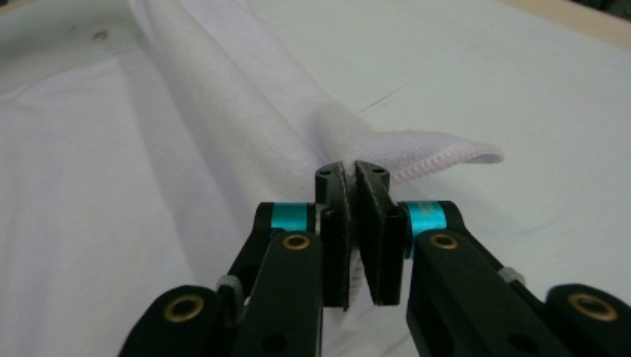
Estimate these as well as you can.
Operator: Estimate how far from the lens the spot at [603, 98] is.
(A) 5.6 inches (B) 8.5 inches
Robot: (B)
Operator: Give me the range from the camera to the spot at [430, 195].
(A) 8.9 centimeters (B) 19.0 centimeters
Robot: (B)
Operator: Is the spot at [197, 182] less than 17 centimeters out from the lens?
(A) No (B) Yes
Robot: (A)
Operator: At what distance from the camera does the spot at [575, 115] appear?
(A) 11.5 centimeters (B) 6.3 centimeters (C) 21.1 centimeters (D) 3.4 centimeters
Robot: (C)
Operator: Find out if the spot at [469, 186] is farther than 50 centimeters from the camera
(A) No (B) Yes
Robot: (A)
